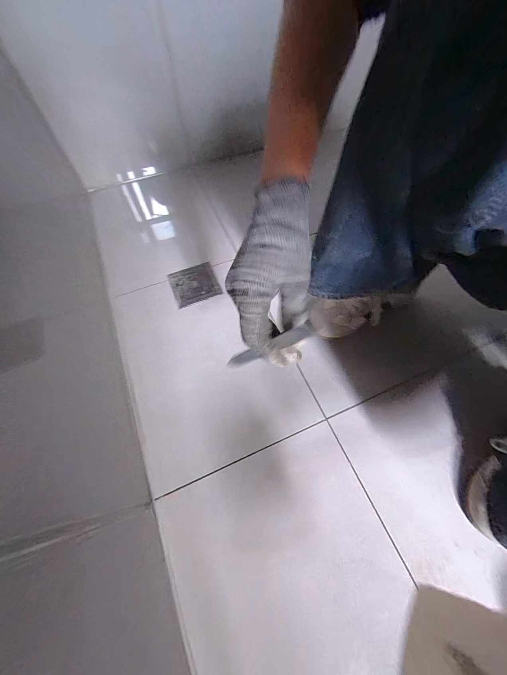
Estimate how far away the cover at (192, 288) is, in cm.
58.1
